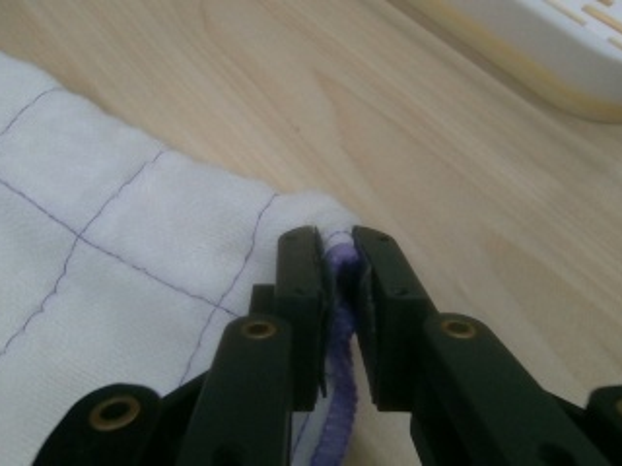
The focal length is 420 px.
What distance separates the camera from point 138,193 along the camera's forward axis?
0.375ft

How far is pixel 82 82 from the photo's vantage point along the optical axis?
15.7cm

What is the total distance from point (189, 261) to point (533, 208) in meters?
0.110

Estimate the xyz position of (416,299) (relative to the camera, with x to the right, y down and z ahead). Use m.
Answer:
(0.017, 0.011, 0.071)

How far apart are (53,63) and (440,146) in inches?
5.95

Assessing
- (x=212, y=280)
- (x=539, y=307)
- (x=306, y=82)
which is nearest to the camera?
(x=212, y=280)

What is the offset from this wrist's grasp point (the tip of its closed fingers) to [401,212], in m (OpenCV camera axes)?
(0.025, -0.013, 0.025)

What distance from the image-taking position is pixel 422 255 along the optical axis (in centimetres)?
13.2

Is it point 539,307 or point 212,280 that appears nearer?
point 212,280

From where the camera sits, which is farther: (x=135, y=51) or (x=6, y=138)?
(x=135, y=51)

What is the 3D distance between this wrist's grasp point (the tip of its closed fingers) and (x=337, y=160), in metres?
0.046

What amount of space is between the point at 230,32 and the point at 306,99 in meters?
0.048

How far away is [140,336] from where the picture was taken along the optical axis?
3.70 inches

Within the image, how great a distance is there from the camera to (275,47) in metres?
0.168

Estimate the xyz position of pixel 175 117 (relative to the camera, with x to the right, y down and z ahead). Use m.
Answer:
(-0.049, -0.042, 0.151)

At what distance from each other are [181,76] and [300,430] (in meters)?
0.133

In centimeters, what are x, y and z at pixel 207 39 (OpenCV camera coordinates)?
(-4.2, -7.8, 16.9)

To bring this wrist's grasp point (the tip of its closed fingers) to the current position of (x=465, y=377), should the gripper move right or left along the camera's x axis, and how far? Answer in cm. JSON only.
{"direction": "right", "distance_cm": 1.7}

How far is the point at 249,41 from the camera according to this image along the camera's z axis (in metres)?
0.169

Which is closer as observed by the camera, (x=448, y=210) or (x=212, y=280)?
(x=212, y=280)

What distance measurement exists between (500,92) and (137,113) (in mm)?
136

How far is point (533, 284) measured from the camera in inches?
5.07

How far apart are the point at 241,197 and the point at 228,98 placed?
0.059 m

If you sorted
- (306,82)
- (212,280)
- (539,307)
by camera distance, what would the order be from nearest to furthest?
1. (212,280)
2. (539,307)
3. (306,82)

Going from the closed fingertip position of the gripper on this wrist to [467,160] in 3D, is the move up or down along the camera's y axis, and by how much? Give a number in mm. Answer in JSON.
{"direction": "up", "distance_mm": 32}

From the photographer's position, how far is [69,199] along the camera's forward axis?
0.362ft

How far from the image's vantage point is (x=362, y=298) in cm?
8.5
